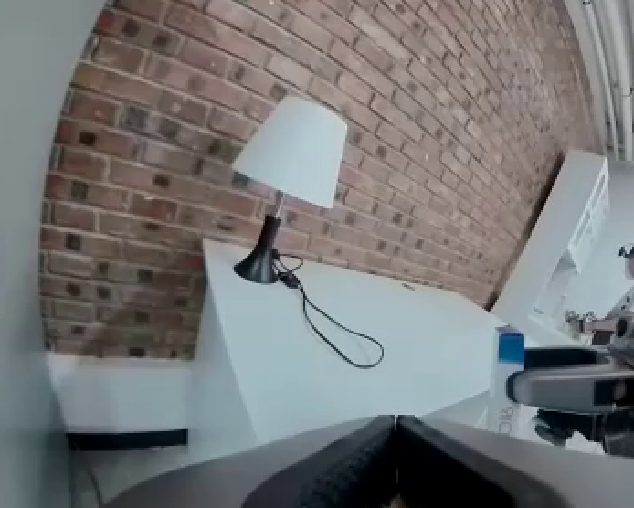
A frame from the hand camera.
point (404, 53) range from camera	75.9 centimetres.
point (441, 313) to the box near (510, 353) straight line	79.6 centimetres.
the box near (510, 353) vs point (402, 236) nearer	The box near (510, 353).
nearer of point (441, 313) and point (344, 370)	Point (344, 370).
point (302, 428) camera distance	27.6 centimetres.
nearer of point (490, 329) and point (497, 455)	Point (497, 455).
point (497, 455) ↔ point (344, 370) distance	37.1 centimetres.
